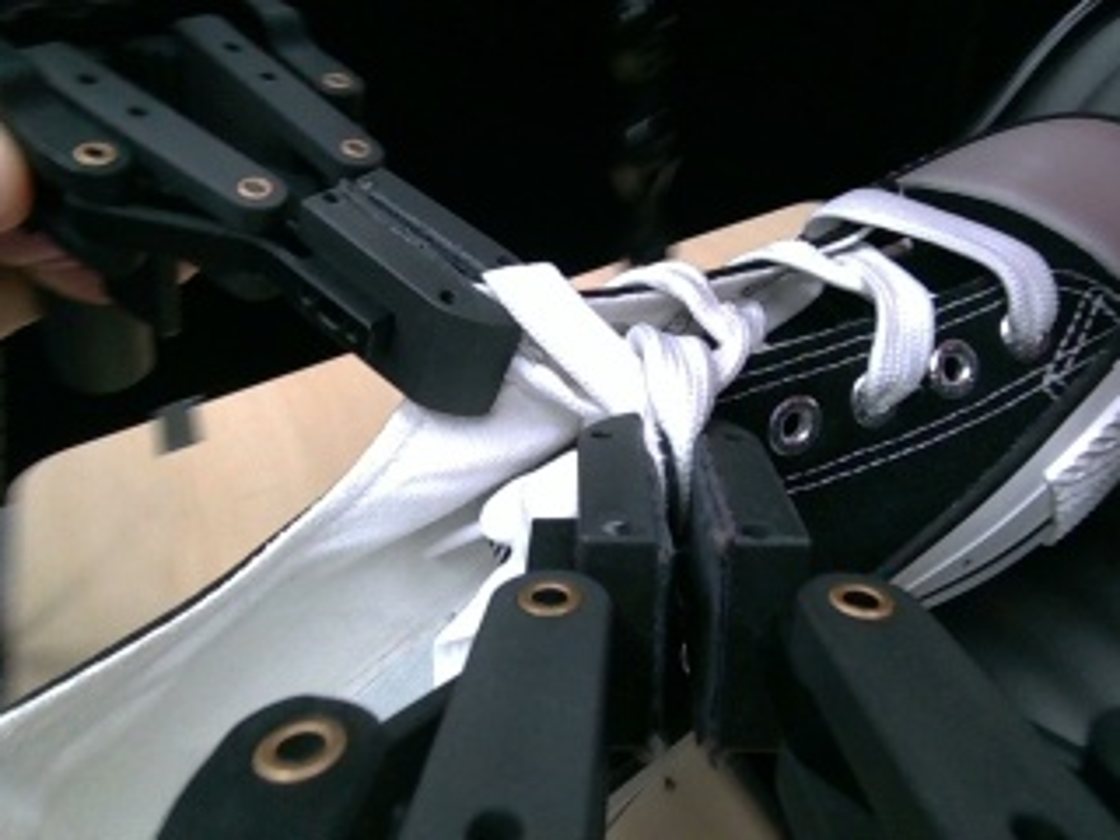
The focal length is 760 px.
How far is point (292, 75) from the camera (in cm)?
15.5
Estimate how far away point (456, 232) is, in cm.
13.7
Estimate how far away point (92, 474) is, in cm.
43.2
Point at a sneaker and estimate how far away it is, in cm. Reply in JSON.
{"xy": [957, 414], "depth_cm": 12.3}
